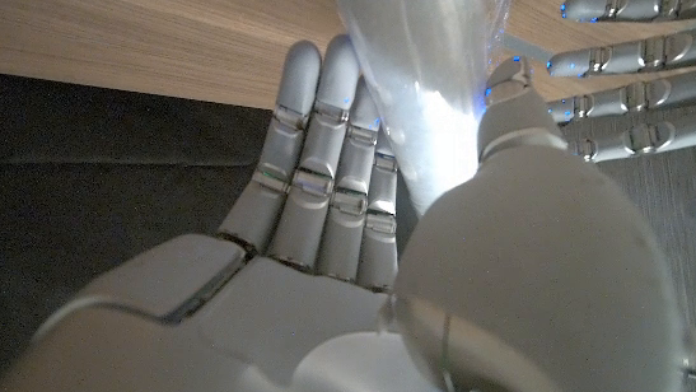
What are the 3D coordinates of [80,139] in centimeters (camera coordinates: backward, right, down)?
(-35.3, -31.4, -6.1)

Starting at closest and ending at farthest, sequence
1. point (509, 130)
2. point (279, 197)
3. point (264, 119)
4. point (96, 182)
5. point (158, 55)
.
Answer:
point (509, 130) < point (279, 197) < point (158, 55) < point (96, 182) < point (264, 119)

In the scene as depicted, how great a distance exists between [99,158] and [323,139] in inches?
14.85

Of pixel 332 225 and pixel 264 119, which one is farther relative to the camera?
pixel 264 119

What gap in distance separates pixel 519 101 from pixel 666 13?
0.176 metres

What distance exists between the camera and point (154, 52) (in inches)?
11.64

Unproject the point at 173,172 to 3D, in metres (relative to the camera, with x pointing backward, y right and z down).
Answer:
(-0.392, -0.232, -0.028)

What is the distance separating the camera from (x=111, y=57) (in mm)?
300

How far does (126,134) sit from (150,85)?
0.233 ft

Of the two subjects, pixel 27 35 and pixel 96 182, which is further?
pixel 96 182

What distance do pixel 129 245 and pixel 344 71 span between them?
37.3 cm

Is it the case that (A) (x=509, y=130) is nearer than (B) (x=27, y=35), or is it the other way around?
(A) (x=509, y=130)

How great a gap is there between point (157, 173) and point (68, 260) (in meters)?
0.126

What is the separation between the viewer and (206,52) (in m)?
0.299

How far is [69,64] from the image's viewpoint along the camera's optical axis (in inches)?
12.08

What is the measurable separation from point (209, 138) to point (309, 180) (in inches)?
14.26

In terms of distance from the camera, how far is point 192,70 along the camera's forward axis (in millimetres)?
328

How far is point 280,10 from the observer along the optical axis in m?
0.252

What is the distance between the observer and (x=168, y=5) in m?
0.242

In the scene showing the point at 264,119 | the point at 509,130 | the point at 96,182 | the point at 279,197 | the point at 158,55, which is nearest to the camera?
the point at 509,130

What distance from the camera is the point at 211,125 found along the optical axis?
0.423 meters

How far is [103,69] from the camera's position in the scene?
318 millimetres

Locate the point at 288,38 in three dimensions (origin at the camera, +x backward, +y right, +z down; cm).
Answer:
(-28.5, -5.7, -14.0)
